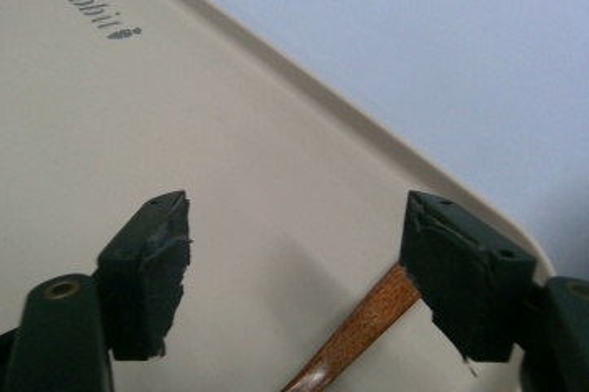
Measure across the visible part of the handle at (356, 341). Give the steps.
Actual size ≈ 1.2 cm
Opposite edges: (340, 327), (365, 350)
Size in the image = √((365 - 340)² + (350 - 327)²) = 34 px
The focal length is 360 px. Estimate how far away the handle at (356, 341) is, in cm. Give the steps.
Depth = focal length × actual size / size in the image = 360 × 1.2 / 34 = 12.7 cm
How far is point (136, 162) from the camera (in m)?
0.17
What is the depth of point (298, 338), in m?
0.13
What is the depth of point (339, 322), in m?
0.13
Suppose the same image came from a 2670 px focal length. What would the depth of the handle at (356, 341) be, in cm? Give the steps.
Depth = focal length × actual size / size in the image = 2670 × 1.2 / 34 = 94.2 cm
